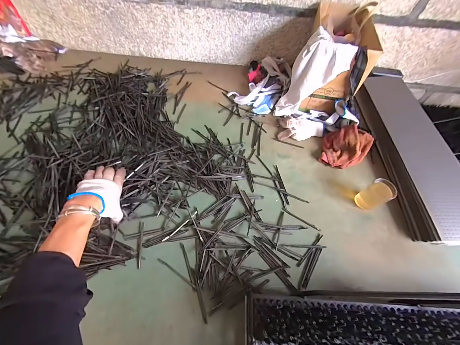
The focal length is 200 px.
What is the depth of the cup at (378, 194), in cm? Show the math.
Edge pixels: (355, 203), (393, 184)
Actual size ≈ 11.1 cm
Apparent size = sqrt((393 - 355)^2 + (203 - 184)^2) = 42 px
Depth = focal length * actual size / apparent size = 200 * 11.1 / 42 = 52.9 cm
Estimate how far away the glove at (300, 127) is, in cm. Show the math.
Edge pixels: (278, 124), (324, 125)
Actual size ≈ 15.3 cm
Apparent size = sqrt((324 - 278)^2 + (125 - 124)^2) = 46 px
Depth = focal length * actual size / apparent size = 200 * 15.3 / 46 = 66.5 cm
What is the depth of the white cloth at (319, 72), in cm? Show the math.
Edge pixels: (339, 36), (286, 115)
Actual size ≈ 30.6 cm
Apparent size = sqrt((339 - 286)^2 + (115 - 36)^2) = 95 px
Depth = focal length * actual size / apparent size = 200 * 30.6 / 95 = 64.4 cm
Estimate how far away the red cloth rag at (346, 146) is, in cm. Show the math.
Edge pixels: (321, 145), (372, 145)
Actual size ≈ 15.8 cm
Apparent size = 372 - 321 = 51 px
Depth = focal length * actual size / apparent size = 200 * 15.8 / 51 = 62.0 cm
